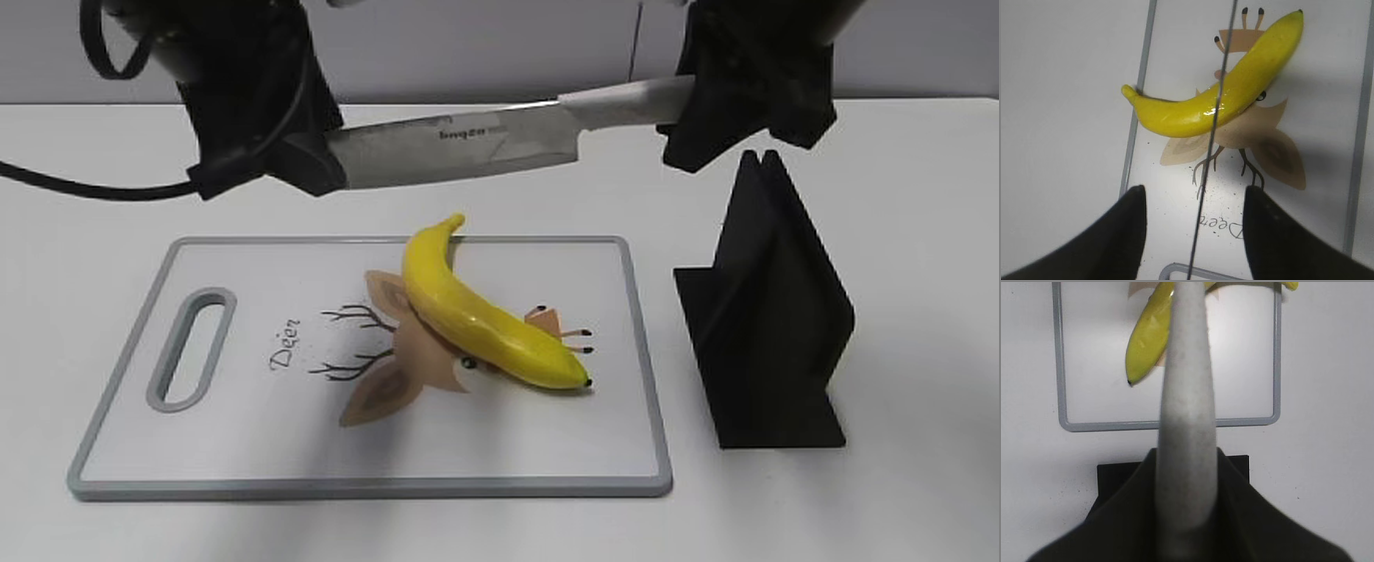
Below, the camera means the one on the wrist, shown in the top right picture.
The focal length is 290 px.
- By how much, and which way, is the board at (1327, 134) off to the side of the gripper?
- 4.9 in right, more or less.
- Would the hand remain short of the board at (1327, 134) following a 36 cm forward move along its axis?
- Nope.
